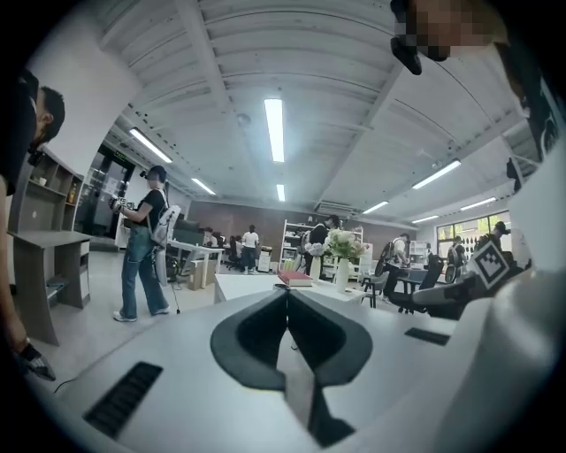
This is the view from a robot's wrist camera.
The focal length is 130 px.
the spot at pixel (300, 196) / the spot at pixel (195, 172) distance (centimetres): 367
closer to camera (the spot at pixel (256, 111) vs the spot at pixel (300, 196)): spot at pixel (256, 111)
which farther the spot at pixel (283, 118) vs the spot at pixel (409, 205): spot at pixel (409, 205)
